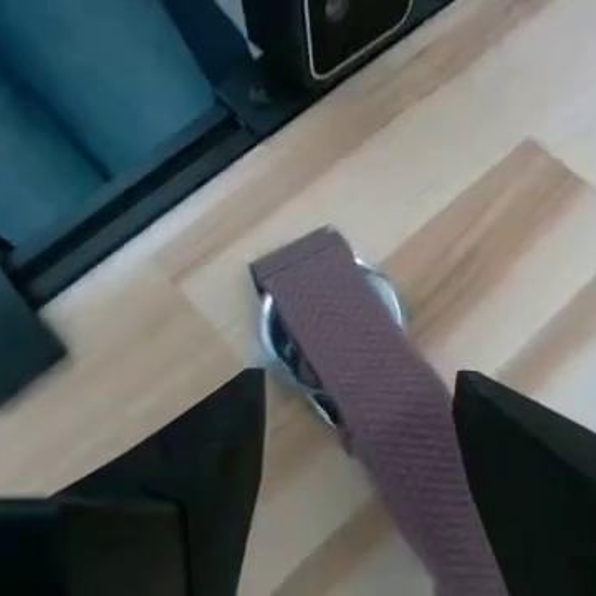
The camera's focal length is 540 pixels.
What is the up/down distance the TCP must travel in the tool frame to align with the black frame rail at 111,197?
Nudge it 2.8cm up.
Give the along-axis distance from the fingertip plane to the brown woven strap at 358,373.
The brown woven strap at 358,373: 1.1cm.
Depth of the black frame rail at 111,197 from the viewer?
The black frame rail at 111,197 sits about 16.2cm away.
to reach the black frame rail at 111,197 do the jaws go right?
Nope.
